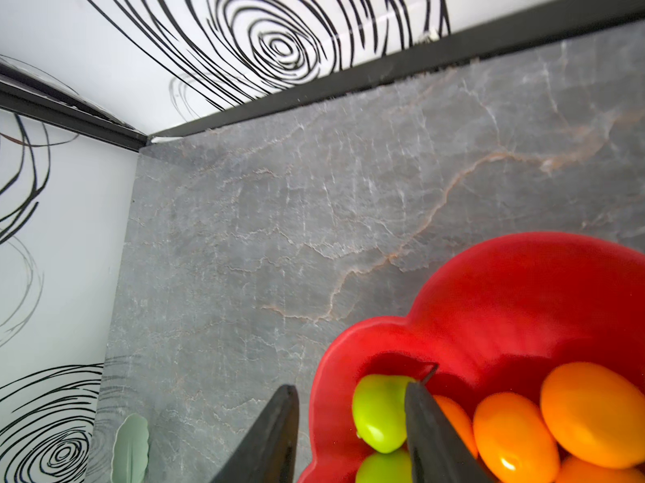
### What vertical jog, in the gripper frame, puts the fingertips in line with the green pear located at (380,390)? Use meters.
The gripper's vertical error to the green pear located at (380,390), expressed in its own frame, is 0.030 metres down.

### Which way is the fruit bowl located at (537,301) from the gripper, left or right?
My answer: right.

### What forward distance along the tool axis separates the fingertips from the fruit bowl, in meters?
Close to 0.023 metres.

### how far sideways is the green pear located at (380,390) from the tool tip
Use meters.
0.016 metres right, more or less.

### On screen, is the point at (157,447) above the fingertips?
No.

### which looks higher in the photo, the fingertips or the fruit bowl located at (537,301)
The fruit bowl located at (537,301) is higher in the photo.

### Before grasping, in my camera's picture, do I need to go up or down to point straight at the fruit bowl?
It has to go up to point at the fruit bowl.

